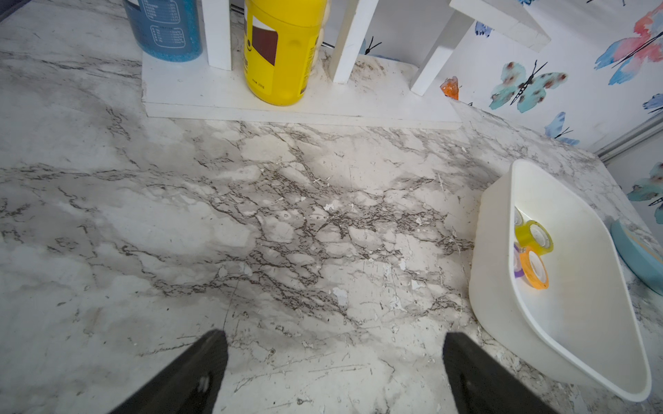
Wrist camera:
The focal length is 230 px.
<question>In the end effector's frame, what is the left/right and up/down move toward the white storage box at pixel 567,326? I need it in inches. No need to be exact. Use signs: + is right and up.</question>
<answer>[+11, -6]</answer>
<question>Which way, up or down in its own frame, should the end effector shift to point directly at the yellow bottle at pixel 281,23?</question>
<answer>up</answer>
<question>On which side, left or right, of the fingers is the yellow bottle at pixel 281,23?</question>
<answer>left</answer>
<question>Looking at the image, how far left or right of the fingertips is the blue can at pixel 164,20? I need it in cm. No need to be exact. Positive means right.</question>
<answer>-16</answer>
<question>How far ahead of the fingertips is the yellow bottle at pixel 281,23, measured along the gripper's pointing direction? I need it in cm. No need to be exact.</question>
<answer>19</answer>
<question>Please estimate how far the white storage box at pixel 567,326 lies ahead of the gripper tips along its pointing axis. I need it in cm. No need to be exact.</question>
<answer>13</answer>
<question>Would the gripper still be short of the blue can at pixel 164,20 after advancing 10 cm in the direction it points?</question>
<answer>Yes</answer>
